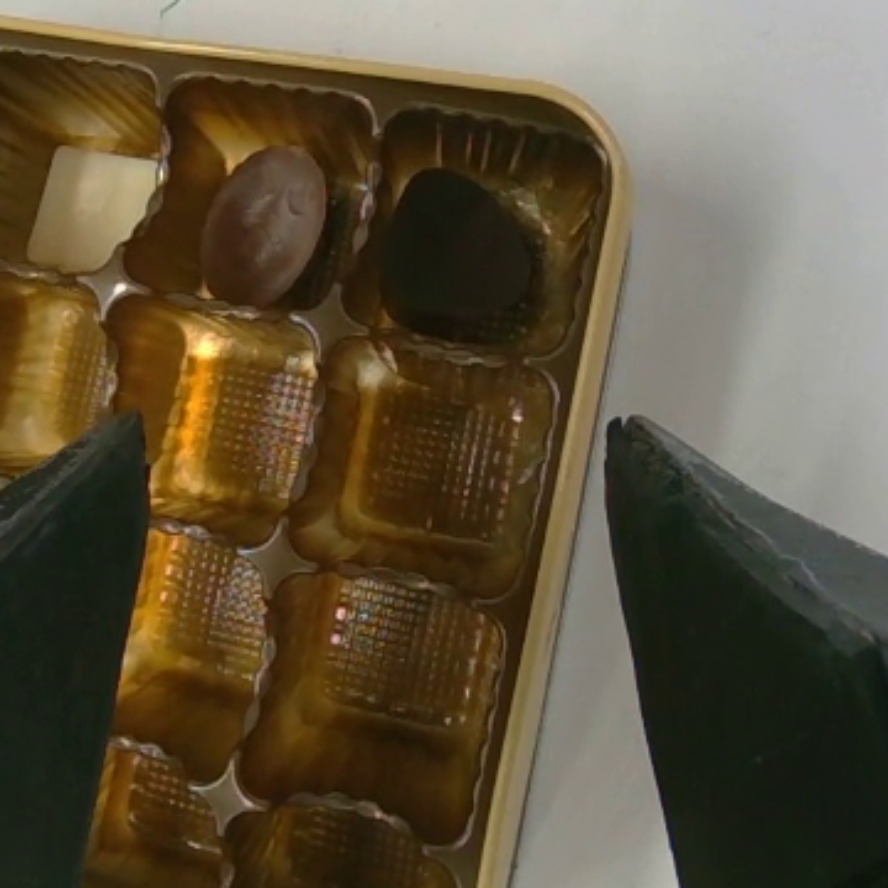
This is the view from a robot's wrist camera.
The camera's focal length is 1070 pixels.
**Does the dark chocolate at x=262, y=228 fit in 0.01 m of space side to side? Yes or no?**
no

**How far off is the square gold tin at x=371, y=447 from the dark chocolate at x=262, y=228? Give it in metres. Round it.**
0.05 m

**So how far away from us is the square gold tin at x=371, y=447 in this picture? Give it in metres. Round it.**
0.24 m

